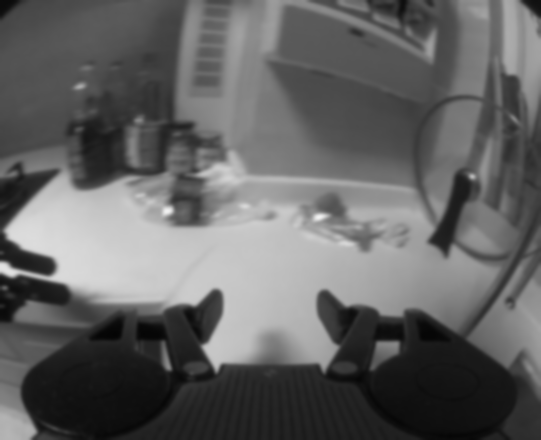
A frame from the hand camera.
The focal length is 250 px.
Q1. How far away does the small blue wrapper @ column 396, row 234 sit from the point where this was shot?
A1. 411 mm.

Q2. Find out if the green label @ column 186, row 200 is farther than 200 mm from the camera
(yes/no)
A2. yes

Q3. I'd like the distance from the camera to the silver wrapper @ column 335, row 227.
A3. Depth: 412 mm.

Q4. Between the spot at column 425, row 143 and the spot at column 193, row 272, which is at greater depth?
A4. The spot at column 425, row 143 is deeper.

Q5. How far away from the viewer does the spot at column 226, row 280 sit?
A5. Around 298 mm.

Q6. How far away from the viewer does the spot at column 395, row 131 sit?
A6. Depth: 457 mm.

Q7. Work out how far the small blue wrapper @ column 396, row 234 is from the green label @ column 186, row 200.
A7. 360 mm

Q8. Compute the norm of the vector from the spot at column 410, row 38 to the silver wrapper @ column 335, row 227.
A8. roughly 380 mm

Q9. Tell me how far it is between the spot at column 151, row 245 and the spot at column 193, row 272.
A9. 85 mm

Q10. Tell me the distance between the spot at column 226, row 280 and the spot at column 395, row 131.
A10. Roughly 452 mm.

